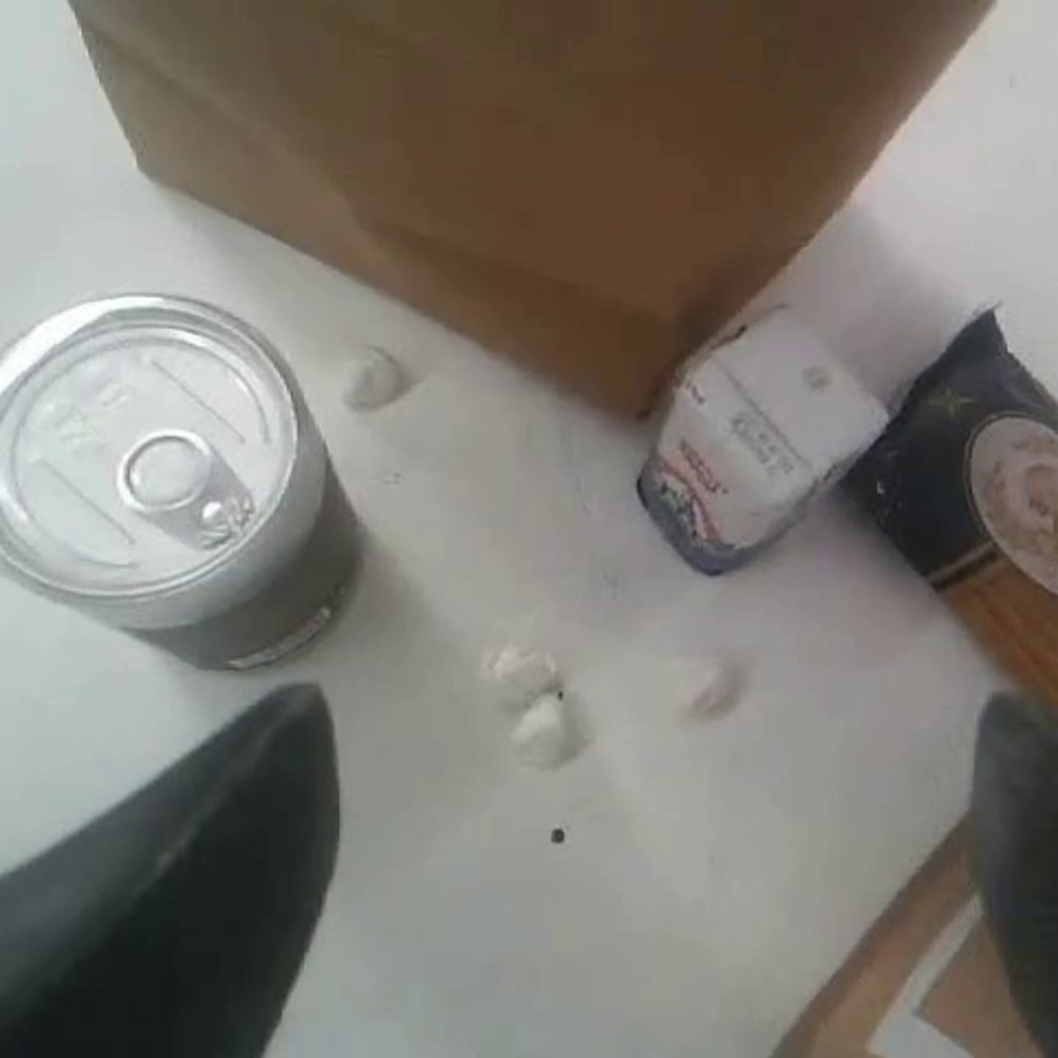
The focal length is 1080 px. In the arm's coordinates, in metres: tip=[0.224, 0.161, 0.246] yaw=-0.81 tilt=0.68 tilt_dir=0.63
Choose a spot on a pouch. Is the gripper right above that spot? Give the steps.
Pouch: at (922, 992)
Going straight down, the gripper lands at: (552, 814)
Error right in the picture ≈ 0.099 m
Error up in the picture ≈ -0.044 m
Picture right, in the arm's axes = (cos(yaw), sin(yaw)) = (cos(-0.81), sin(-0.81)) = (0.689, -0.724)
Picture up, in the arm's axes = (-sin(yaw), cos(yaw)) = (0.724, 0.689)
Move = error right × picture right + error up × picture up = 0.099 × (0.689, -0.724) + (-0.044) × (0.724, 0.689) = (0.036, -0.102) m
Target = tip + move = (0.224, 0.161) + (0.036, -0.102) = (0.260, 0.059) m
Length of the move = √(0.036² + (-0.102)²) = 0.108 m
Lined up (within 0.02 m)? 0.108 ≥ 0.02, so no
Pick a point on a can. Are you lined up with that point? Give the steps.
Can: at (148, 474)
Going straight down, the gripper lands at: (552, 814)
Error right in the picture ≈ -0.098 m
Error up in the picture ≈ 0.068 m
Picture right, in the arm's axes = (cos(yaw), sin(yaw)) = (cos(-0.81), sin(-0.81)) = (0.689, -0.724)
Picture up, in the arm's axes = (-sin(yaw), cos(yaw)) = (0.724, 0.689)
Move = error right × picture right + error up × picture up = -0.098 × (0.689, -0.724) + 0.068 × (0.724, 0.689) = (-0.018, 0.118) m
Target = tip + move = (0.224, 0.161) + (-0.018, 0.118) = (0.206, 0.279) m
Length of the move = √((-0.018)² + 0.118²) = 0.119 m
Lined up (within 0.02 m)? 0.119 ≥ 0.02, so no
